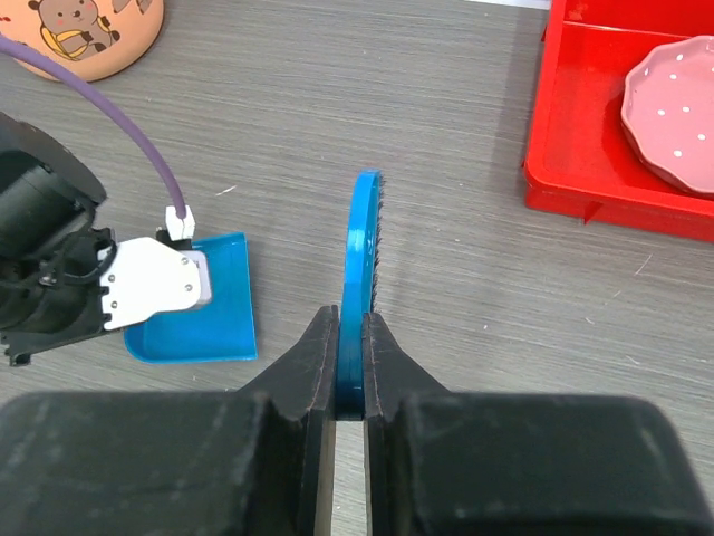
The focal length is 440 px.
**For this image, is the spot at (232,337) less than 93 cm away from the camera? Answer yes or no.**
yes

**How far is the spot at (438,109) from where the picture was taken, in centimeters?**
roughly 49.4 cm

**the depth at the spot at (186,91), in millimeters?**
roughly 536 mm

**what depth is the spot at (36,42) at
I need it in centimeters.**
roughly 48.1 cm

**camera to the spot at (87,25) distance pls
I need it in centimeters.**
roughly 48.3 cm

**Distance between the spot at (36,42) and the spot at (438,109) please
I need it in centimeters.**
roughly 45.5 cm

